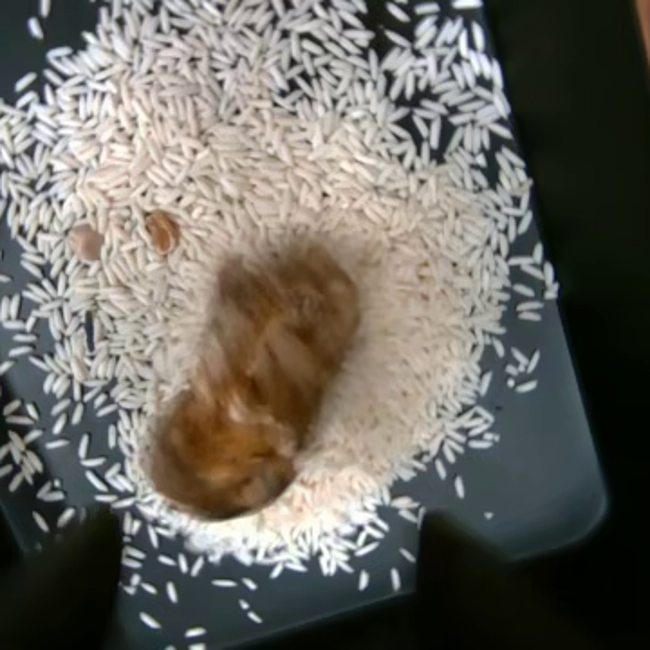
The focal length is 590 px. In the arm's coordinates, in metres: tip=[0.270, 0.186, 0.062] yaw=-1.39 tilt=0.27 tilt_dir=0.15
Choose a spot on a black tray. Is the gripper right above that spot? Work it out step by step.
Black tray: pixel (596, 156)
Where the gripper would land: (265, 433)
Offset right in the picture: about 0.072 m
Offset up in the picture: about 0.064 m
Picture right, in the arm's axes = (cos(yaw), sin(yaw)) = (cos(-1.39), sin(-1.39)) = (0.180, -0.984)
Picture up, in the arm's axes = (-sin(yaw), cos(yaw)) = (0.984, 0.180)
Move = offset right * picture right + offset up * picture up = 0.072 * (0.180, -0.984) + 0.064 * (0.984, 0.180) = (0.076, -0.059) m
Target = tip + move = (0.270, 0.186) + (0.076, -0.059) = (0.346, 0.127) m
Length of the move = sqrt(0.076^2 + (-0.059)^2) = 0.096 m
Lined up (within 0.02 m)? 0.096 >= 0.02, so no
